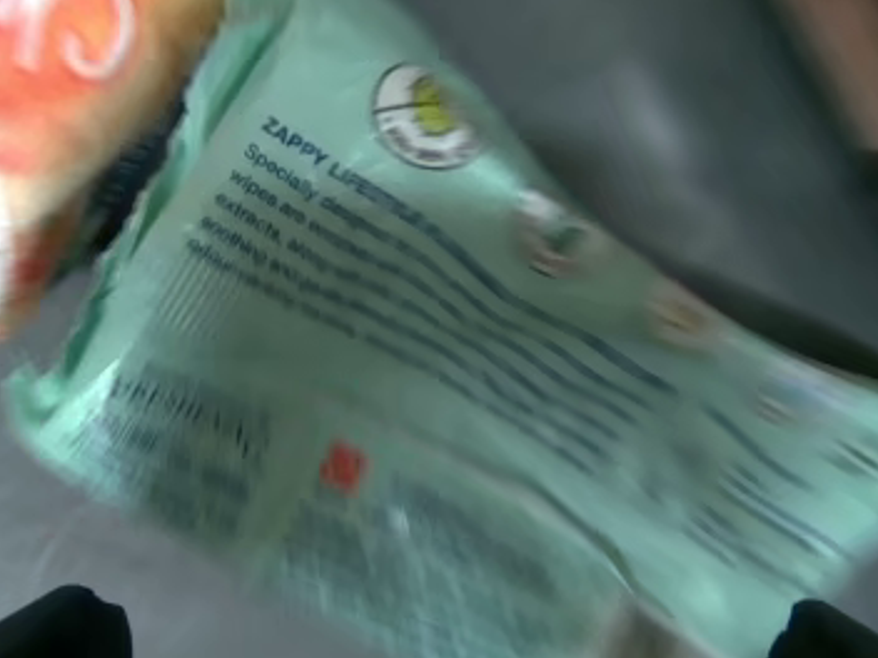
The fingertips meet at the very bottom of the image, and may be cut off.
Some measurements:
Where is the mint packet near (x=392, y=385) left-right relative to the gripper fingers, and how far? Report lengths in inches.
left 0.2 in
How far must the jaws travel forward to reach the level of the mint packet? Report lengths in inches.
0.7 in
vertical offset, wrist-cam image, gripper line to the mint packet
Report lengths in inches.
up 1.0 in
